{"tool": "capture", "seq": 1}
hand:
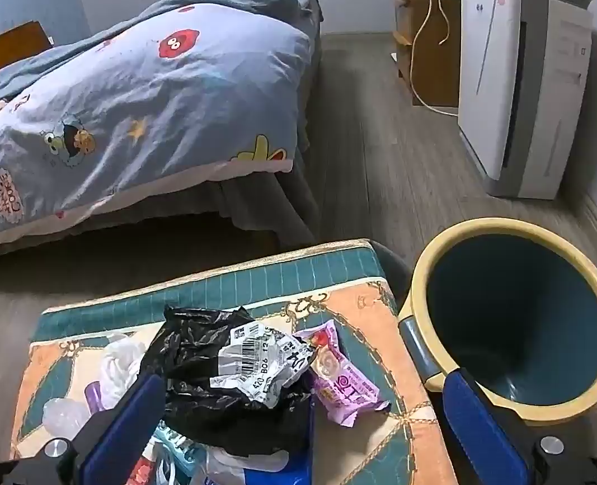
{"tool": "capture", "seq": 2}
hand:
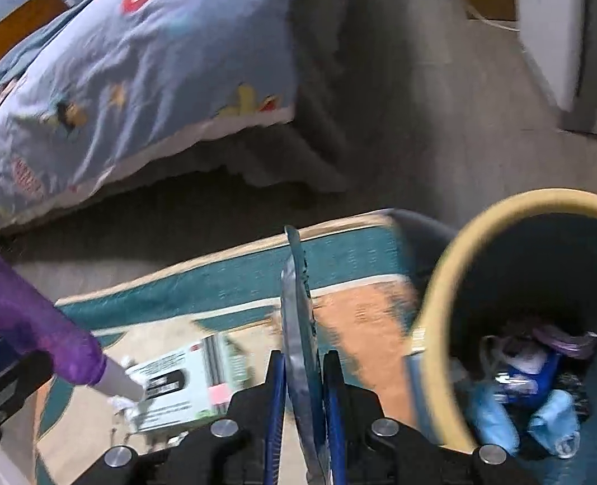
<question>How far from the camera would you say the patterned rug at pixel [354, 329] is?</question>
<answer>26.4 cm</answer>
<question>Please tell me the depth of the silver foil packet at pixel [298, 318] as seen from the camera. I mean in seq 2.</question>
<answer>10.1 cm</answer>
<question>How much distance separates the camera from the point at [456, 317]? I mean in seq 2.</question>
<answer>26.0 cm</answer>
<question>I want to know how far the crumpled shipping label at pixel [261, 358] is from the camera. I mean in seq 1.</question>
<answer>23.7 cm</answer>
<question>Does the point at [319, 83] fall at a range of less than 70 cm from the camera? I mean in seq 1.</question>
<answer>nope</answer>
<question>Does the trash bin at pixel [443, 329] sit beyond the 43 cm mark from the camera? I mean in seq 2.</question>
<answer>nope</answer>
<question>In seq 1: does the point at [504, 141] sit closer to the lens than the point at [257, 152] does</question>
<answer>nope</answer>
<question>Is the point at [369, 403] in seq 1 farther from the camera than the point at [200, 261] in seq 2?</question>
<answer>nope</answer>
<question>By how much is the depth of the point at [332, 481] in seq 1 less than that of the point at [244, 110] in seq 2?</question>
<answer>13.5 cm</answer>
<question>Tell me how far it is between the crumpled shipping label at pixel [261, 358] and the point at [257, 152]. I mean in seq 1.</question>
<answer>32.6 cm</answer>
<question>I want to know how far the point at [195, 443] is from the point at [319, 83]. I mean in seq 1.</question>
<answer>175.4 cm</answer>
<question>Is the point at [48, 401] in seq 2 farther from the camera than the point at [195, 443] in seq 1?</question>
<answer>yep</answer>
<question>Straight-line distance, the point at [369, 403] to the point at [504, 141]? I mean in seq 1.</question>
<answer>75.3 cm</answer>
